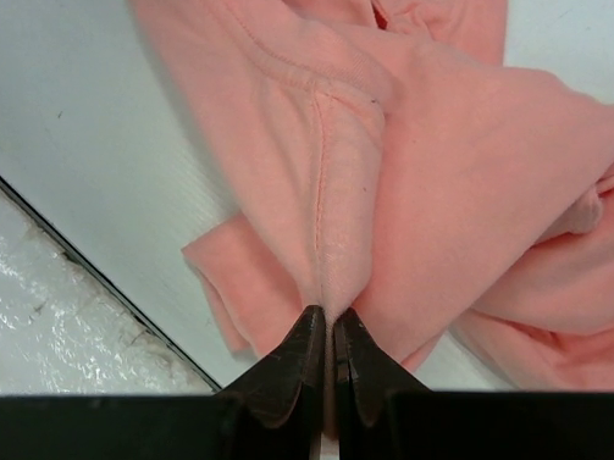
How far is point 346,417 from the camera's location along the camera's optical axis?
88 mm

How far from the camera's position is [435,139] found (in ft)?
0.59

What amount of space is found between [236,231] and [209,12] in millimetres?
92

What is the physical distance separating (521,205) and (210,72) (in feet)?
0.41

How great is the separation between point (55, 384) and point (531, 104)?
9.54 inches

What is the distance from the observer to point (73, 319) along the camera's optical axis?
0.23 metres

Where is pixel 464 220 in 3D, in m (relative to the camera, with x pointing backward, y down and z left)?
(-0.171, -0.003, -0.057)

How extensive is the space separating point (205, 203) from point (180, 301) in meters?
0.05

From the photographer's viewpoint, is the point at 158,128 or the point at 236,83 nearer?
the point at 236,83

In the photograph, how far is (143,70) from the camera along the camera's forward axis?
245 millimetres

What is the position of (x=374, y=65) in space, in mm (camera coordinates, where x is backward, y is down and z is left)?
(-172, -58, -24)

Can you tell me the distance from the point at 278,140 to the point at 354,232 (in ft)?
0.14

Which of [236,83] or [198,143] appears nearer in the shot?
[236,83]

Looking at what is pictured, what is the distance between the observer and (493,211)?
171mm

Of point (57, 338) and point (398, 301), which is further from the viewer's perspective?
point (57, 338)

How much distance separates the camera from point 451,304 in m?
0.17

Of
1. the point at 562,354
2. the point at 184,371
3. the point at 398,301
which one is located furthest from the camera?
the point at 184,371

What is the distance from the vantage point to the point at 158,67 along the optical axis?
0.24 metres

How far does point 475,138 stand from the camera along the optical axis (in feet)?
0.58

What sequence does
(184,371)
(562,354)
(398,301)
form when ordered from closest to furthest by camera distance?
(398,301)
(562,354)
(184,371)

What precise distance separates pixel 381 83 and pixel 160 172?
0.12 metres

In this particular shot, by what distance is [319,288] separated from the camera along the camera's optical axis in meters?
0.16

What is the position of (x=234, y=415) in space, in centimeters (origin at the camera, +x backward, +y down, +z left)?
(-3.9, 1.5, 0.6)
